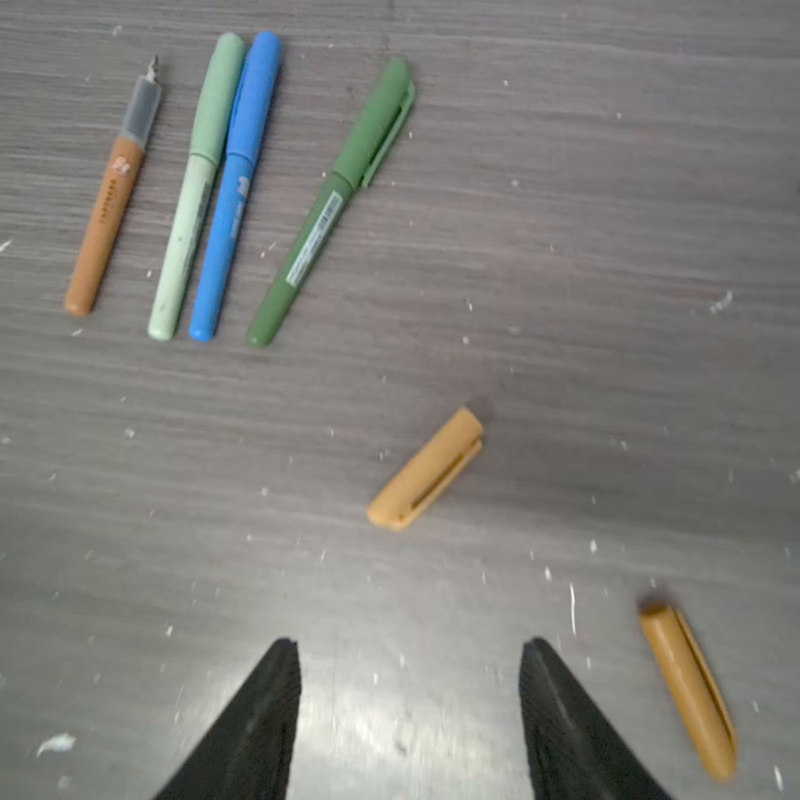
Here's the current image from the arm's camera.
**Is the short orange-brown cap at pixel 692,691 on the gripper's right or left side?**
Right.

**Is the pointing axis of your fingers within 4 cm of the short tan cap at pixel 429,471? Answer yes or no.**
Yes.

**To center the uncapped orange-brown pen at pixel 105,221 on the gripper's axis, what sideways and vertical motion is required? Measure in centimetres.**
Left 14.0 cm, up 6.5 cm.

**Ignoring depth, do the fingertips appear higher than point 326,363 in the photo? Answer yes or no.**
No.

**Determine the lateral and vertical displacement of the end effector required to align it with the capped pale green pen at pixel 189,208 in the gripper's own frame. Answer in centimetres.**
Left 9.9 cm, up 7.0 cm.

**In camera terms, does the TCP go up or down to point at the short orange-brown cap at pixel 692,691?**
Down.

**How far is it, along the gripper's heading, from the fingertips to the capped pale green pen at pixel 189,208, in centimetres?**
~16.0 cm.

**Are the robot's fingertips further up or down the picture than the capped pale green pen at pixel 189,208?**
Down.

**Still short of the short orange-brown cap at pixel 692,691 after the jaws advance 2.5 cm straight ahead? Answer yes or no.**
Yes.

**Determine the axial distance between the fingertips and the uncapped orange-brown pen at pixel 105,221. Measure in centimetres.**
~16.3 cm.

